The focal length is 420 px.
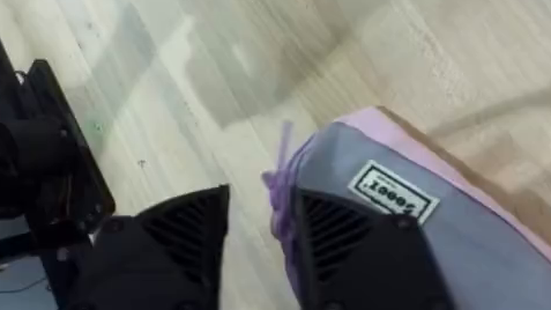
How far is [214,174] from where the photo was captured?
1.148 ft

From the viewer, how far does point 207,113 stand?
0.346 meters

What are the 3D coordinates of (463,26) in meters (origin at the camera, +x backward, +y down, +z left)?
(-0.235, -0.070, -0.102)

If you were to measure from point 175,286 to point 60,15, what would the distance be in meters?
0.432

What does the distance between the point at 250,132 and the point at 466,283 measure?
18.3cm

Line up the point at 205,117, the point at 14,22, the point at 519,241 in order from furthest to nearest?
the point at 14,22 → the point at 205,117 → the point at 519,241

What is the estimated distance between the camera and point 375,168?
0.719 ft

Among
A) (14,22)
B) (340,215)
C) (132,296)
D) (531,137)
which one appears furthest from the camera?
(14,22)

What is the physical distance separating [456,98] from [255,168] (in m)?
0.149

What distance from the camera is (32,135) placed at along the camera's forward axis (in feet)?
1.352

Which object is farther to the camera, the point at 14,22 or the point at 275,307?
the point at 14,22

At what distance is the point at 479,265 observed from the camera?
0.197m

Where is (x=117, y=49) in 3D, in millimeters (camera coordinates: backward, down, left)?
(-402, -102, 153)

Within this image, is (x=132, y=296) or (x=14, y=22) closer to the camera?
(x=132, y=296)

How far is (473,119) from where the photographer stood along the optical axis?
238 mm

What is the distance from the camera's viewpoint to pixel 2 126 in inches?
15.46

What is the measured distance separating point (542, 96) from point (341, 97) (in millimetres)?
109

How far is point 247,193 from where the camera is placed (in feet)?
1.091

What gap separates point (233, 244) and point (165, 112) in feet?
0.432

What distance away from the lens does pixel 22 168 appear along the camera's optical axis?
0.399 metres

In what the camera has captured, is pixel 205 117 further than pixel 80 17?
No

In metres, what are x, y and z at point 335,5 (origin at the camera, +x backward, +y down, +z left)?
(-0.274, -0.096, -0.038)

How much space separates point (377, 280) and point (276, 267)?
0.214 m
